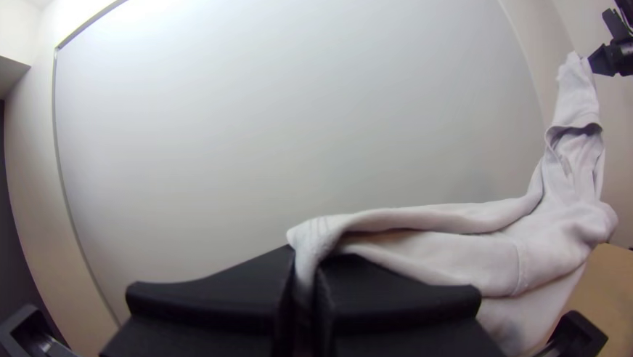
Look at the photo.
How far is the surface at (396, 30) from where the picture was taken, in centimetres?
~62.6 cm
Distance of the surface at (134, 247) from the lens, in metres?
~0.566 m
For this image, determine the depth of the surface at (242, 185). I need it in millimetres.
~598 mm
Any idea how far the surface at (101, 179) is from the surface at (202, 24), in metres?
~0.543 m
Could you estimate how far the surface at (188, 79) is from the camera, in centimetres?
~56.3 cm
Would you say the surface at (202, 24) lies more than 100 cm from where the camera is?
no
